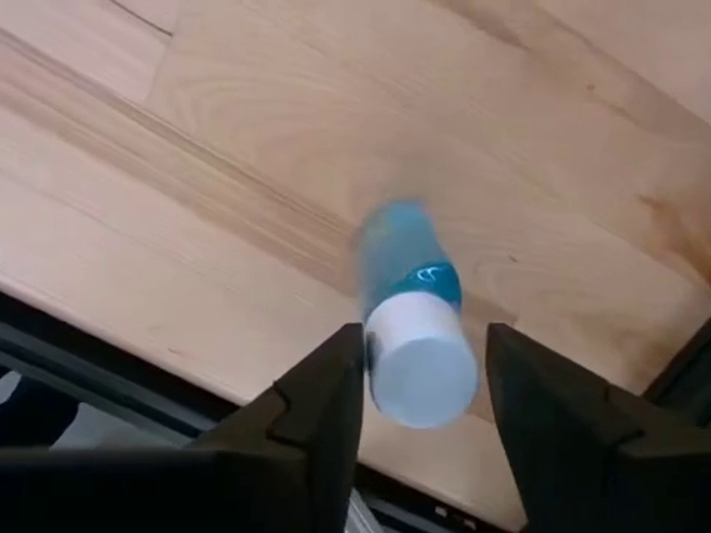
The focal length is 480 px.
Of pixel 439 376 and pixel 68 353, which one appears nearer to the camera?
pixel 439 376

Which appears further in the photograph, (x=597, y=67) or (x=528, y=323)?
(x=528, y=323)

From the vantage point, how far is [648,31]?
5.87 inches

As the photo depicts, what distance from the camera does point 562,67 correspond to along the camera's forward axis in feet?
0.51

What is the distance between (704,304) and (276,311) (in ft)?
0.55

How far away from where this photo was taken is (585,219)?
171mm

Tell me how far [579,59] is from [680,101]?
38 millimetres

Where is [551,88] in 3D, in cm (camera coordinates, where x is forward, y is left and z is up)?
(15.7, -6.6, 6.0)

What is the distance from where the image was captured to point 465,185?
17.0 centimetres

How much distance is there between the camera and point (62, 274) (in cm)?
19.3

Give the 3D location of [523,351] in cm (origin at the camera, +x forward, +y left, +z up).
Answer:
(8.7, -3.1, -1.6)

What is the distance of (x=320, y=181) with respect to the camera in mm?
173

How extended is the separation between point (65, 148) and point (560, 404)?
7.14 inches

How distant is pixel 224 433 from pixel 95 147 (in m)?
0.15

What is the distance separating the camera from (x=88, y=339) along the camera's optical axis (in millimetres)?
203

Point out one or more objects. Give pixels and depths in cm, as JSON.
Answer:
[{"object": "white cap", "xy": [412, 320], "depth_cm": 9.5}]

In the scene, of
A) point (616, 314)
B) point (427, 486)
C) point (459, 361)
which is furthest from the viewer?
point (427, 486)

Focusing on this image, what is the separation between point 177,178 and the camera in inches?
6.96
